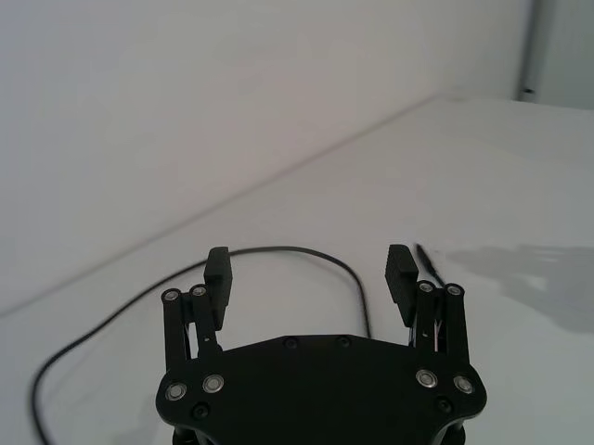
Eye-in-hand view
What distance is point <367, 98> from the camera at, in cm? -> 65.1 cm, roughly.
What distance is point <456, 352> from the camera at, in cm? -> 12.2 cm, roughly.
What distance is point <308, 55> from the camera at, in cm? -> 52.5 cm, roughly.
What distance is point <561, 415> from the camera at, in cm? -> 21.8 cm, roughly.
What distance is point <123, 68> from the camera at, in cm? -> 36.3 cm, roughly.
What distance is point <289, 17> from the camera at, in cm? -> 47.9 cm, roughly.
